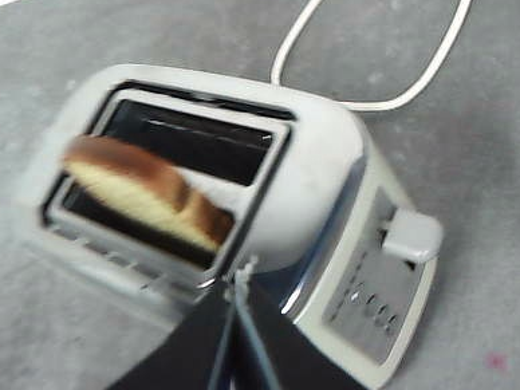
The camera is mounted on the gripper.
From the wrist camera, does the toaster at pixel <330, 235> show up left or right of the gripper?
Right.
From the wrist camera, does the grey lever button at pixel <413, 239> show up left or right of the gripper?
Right.
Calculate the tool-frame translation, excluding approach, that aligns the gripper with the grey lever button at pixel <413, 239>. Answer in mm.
Right by 91mm, down by 80mm.
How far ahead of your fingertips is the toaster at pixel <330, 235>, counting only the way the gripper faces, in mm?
Approximately 159mm.
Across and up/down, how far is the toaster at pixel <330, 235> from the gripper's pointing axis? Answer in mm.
Right by 43mm, down by 67mm.
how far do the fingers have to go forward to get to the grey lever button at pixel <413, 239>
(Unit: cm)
17.8cm.
